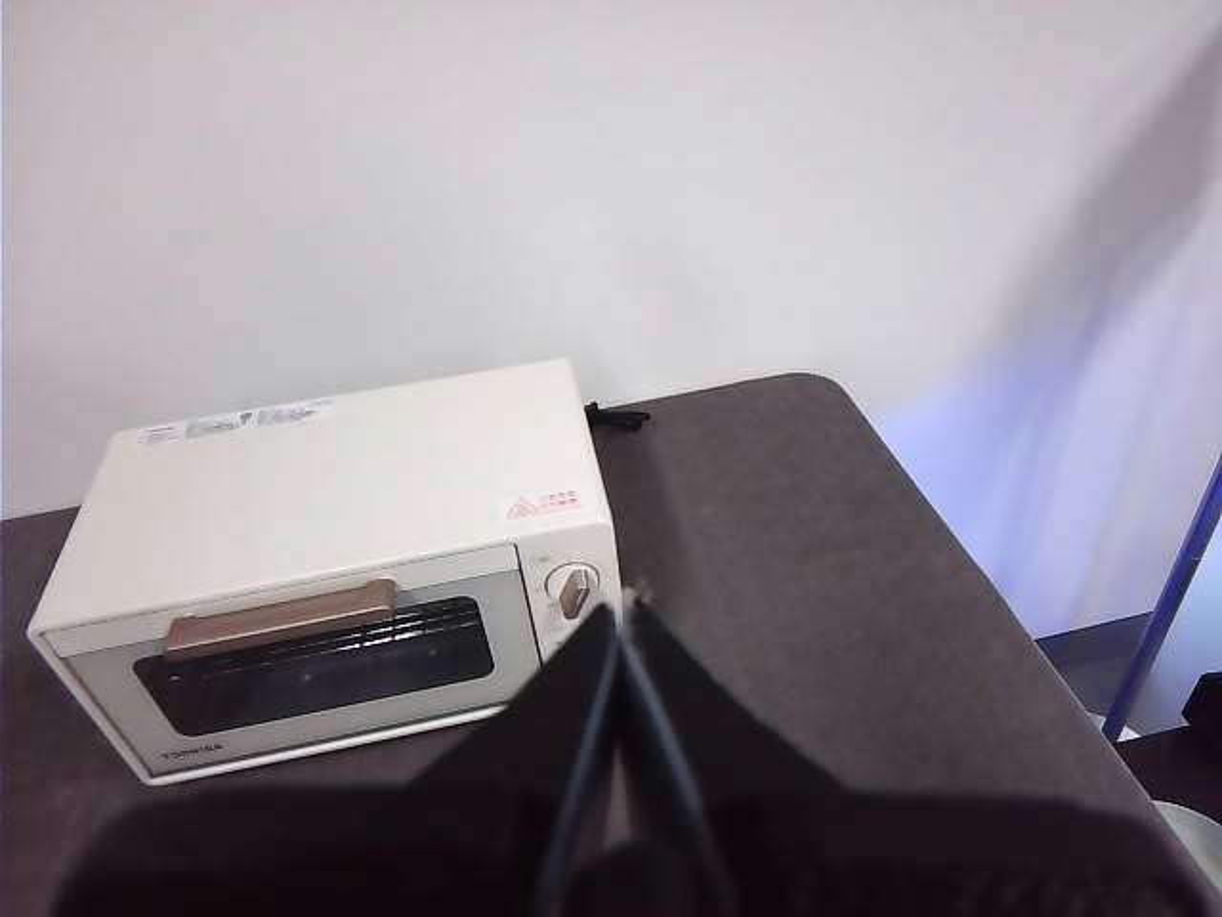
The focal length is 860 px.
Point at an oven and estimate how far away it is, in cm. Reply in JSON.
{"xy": [344, 490], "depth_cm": 59.3}
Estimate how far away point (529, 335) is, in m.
0.926
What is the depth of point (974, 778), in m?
0.621
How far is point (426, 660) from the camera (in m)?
0.604
